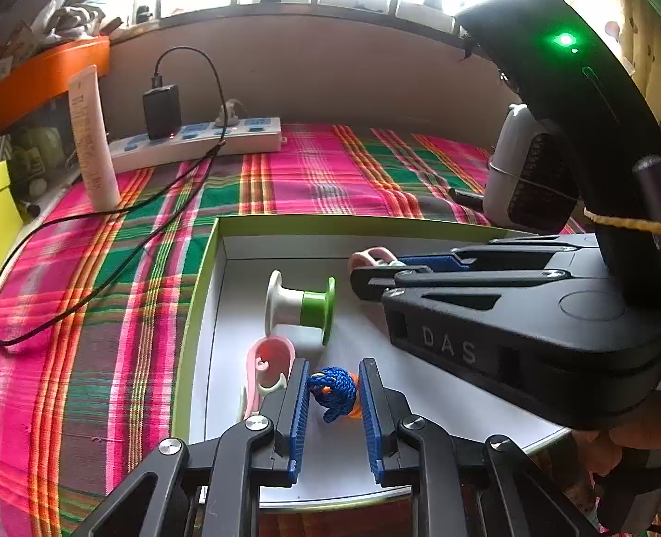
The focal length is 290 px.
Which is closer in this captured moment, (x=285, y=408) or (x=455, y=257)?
(x=285, y=408)

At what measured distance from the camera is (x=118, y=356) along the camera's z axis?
0.404ft

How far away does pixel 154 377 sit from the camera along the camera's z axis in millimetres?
120

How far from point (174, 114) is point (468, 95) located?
53.7 centimetres

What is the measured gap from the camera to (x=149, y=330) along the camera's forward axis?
139mm

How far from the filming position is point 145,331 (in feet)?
0.452

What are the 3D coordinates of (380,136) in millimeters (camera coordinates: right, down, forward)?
(77, -207, 412)

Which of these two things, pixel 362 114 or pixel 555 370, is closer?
pixel 555 370

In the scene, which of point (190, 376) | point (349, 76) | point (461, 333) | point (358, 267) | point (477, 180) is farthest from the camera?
point (349, 76)

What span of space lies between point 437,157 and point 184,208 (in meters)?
0.343

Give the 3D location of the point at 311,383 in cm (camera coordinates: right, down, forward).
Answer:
(-0.7, 4.4, 10.4)

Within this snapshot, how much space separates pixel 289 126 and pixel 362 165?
16.1 centimetres

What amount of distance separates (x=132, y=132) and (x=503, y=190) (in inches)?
22.90

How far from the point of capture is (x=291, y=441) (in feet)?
0.221

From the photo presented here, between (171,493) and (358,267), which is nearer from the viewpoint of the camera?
(171,493)

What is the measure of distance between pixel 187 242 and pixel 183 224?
0.025 metres

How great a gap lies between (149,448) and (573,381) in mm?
154

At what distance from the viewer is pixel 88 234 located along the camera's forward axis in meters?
0.192

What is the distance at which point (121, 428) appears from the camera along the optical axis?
0.317ft

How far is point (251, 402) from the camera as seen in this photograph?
10.1 centimetres

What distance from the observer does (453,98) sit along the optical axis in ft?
1.551

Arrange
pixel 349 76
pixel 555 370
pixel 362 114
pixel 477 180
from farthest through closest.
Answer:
pixel 362 114
pixel 349 76
pixel 477 180
pixel 555 370

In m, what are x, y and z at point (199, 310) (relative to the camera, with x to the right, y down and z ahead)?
(-0.060, 0.018, 0.121)
